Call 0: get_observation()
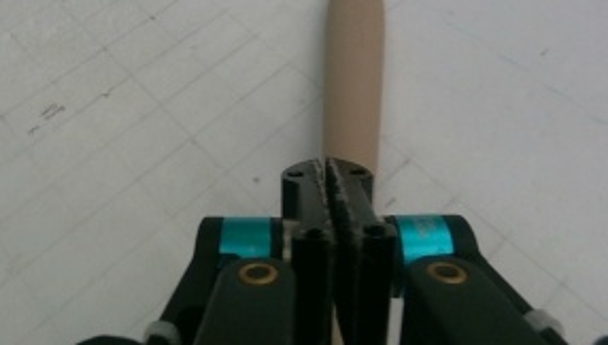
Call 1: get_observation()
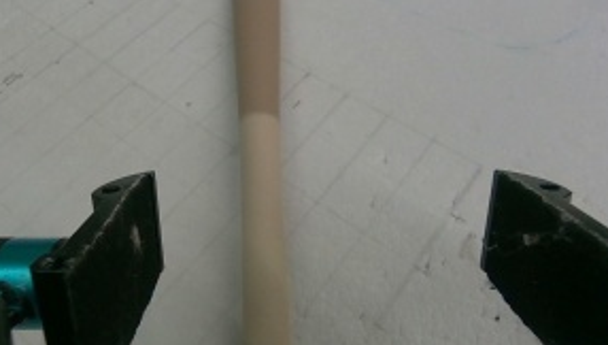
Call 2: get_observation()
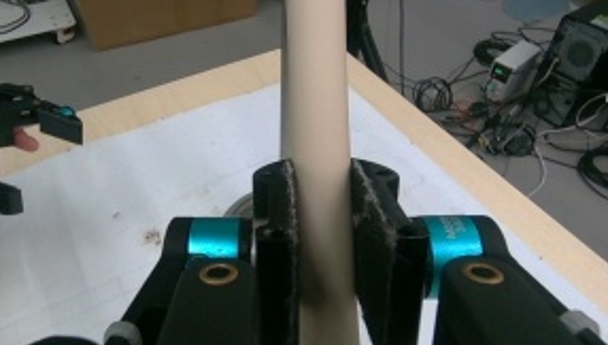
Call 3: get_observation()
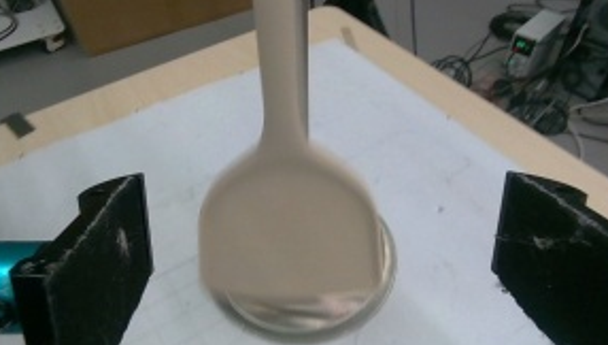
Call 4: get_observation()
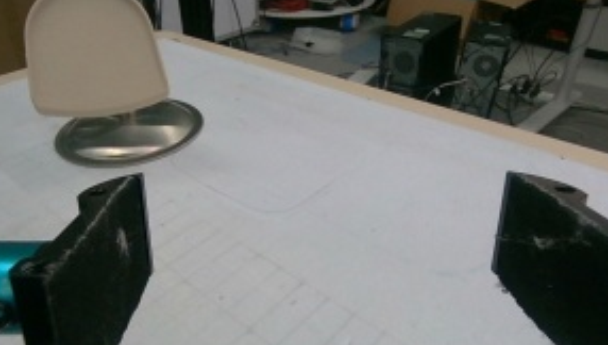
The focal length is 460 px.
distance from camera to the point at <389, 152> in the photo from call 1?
~17.7 cm.
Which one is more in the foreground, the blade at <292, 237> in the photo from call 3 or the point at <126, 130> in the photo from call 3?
The blade at <292, 237> in the photo from call 3.
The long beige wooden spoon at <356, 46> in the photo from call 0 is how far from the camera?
~17.0 cm.
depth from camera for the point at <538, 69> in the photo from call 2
~168.0 cm.
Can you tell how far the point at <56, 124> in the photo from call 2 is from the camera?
~37.3 cm.
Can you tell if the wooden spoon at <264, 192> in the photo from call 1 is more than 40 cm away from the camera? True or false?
False.
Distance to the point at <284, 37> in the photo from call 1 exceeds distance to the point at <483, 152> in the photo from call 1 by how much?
~3.3 cm.
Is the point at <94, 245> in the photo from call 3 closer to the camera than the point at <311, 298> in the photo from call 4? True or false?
True.
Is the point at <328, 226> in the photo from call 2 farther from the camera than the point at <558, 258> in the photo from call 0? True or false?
False.
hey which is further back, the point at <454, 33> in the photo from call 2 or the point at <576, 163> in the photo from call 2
The point at <454, 33> in the photo from call 2.
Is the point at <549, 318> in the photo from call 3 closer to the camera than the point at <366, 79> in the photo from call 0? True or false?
True.
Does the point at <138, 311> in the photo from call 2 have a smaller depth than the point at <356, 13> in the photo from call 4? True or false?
True.
